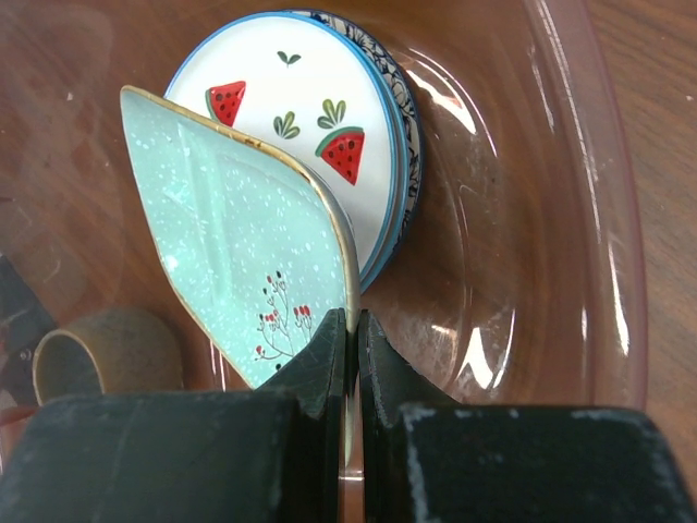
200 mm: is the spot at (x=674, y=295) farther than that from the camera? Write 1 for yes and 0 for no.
1

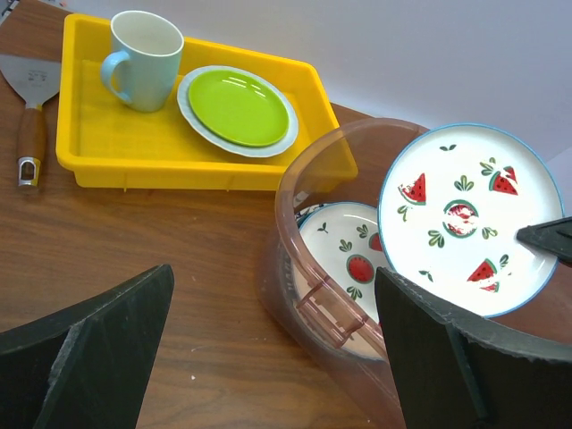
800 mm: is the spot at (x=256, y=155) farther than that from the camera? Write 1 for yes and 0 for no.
0

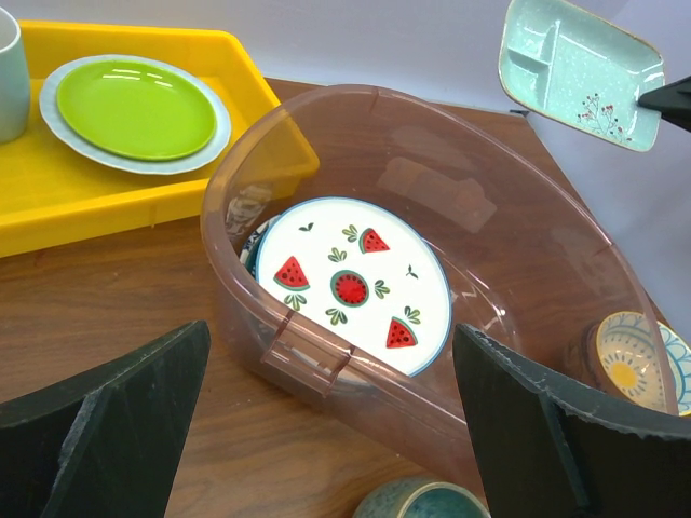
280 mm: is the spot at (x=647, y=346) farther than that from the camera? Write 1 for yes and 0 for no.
1

